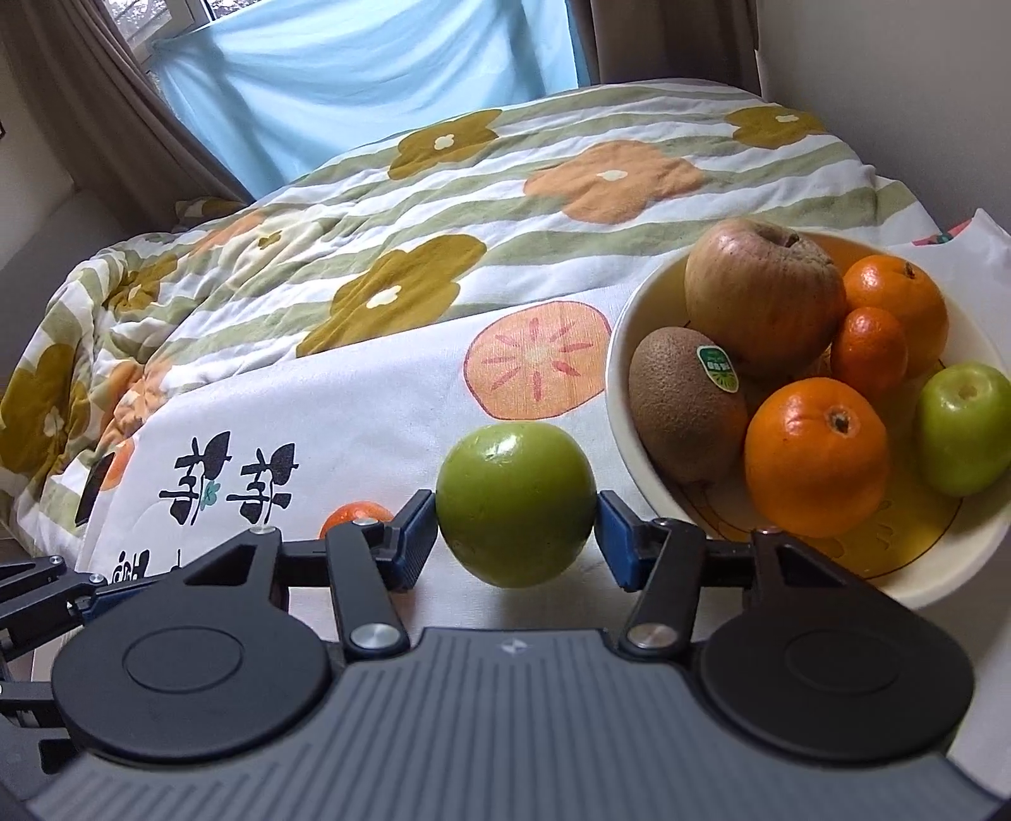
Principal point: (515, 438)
so where's the kiwi relative to the camera? x, y, z please, in cm, axes x right, y up, z backward. (6.2, -1.2, -15.4)
In the camera's frame, with x right, y up, z backward, what is the (x, y, z) position of the large green apple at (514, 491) in cm? (0.1, -2.7, -12.1)
